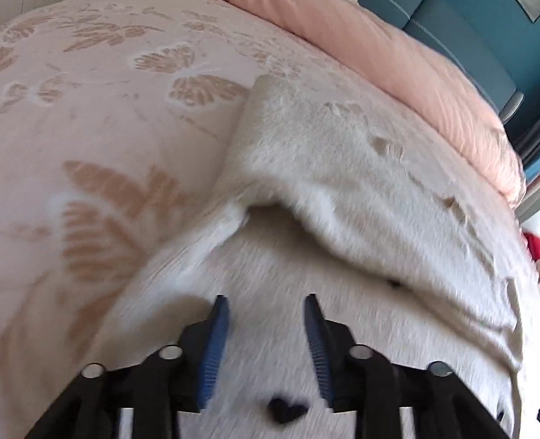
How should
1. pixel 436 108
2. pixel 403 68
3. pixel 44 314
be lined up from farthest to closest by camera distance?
pixel 436 108 > pixel 403 68 > pixel 44 314

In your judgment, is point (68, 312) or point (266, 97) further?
point (266, 97)

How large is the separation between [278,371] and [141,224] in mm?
104

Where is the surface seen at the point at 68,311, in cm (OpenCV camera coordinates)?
(-8.7, 3.9, 8.8)

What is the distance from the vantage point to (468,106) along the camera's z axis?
0.79 metres

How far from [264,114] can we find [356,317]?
6.73 inches

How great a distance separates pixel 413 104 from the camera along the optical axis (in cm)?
67.3

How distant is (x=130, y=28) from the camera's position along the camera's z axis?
0.787ft

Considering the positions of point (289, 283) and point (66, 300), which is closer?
point (66, 300)

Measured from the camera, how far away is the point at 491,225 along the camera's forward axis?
0.55m

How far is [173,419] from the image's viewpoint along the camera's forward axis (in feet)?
0.16

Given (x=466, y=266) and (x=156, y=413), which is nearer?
(x=156, y=413)

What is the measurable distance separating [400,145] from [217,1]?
0.52 metres

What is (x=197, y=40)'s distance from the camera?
0.29 m

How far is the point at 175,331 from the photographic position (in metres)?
0.11

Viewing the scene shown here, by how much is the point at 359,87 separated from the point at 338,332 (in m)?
0.56

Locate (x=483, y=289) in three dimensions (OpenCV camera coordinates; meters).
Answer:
(0.289, 0.090, 0.273)

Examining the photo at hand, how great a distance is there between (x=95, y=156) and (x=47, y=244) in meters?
0.06

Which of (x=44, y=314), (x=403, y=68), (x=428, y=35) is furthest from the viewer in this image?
(x=428, y=35)

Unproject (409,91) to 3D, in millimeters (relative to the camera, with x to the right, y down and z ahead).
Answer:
(400, -370, 640)

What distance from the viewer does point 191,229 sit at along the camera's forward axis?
0.434 feet

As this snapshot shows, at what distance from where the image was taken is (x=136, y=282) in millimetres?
112

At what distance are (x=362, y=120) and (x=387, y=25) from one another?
51.3 cm
